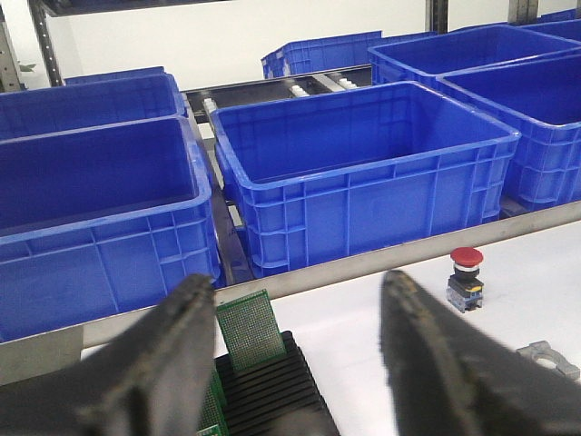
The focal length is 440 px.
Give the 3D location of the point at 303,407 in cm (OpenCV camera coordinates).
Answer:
(1.2, 19.9, 42.6)

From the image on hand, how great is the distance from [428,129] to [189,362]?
0.85 meters

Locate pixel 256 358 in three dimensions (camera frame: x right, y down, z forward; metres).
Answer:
(-0.038, 0.174, 0.486)

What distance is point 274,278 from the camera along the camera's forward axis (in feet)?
2.08

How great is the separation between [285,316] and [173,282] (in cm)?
15.7

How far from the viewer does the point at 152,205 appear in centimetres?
83.9

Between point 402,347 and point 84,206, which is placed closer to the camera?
point 402,347

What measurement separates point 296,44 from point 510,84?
102.3 cm

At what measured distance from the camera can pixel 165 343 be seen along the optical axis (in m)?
0.09

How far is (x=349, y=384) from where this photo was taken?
0.49m

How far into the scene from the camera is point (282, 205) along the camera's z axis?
0.59 meters

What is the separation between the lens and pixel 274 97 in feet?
4.81

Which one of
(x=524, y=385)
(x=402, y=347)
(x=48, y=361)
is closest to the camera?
(x=524, y=385)

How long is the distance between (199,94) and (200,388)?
140.7 centimetres

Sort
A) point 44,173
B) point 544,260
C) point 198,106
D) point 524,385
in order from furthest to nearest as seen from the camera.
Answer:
point 198,106, point 44,173, point 544,260, point 524,385

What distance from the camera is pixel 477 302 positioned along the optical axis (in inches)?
22.90

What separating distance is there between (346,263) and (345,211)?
8.7 centimetres

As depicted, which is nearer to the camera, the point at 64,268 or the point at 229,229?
the point at 64,268

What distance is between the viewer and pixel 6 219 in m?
0.79

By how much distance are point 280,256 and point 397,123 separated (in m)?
0.45

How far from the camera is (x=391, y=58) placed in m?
1.20

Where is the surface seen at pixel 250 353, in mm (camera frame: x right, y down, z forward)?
(-45, 169, 484)

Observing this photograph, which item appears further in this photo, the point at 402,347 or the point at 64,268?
the point at 64,268
